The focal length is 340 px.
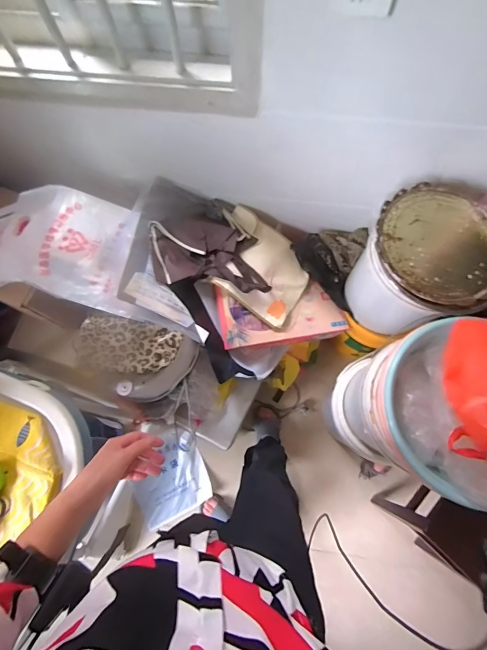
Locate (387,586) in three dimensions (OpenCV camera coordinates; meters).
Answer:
(0.488, 0.883, 1.204)

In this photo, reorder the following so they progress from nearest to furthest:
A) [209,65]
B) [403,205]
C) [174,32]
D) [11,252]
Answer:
[174,32]
[209,65]
[403,205]
[11,252]

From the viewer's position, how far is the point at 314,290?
3.630 feet

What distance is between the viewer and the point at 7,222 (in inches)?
36.78

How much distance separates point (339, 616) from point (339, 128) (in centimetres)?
162.8

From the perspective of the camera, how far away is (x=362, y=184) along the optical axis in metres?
1.06

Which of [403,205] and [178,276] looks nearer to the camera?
[403,205]

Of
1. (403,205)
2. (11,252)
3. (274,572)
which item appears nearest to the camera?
(274,572)

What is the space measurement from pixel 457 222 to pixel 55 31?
993 millimetres

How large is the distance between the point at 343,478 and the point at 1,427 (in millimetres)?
1162

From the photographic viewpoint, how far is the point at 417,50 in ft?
2.59

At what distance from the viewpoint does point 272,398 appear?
4.701 feet

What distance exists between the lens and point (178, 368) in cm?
98.9

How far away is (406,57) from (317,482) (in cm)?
139.5

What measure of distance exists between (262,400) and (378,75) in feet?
3.81

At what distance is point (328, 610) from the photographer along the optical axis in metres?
1.26

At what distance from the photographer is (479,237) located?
806 mm

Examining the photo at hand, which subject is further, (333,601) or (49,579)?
(333,601)

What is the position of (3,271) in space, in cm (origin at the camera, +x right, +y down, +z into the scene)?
(-67.5, -15.2, 93.8)

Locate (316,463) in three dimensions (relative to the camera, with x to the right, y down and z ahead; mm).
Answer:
(287, 543, 1374)

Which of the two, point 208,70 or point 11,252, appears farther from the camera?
point 11,252

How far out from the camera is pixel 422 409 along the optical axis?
0.64 m

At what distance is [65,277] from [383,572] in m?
1.42
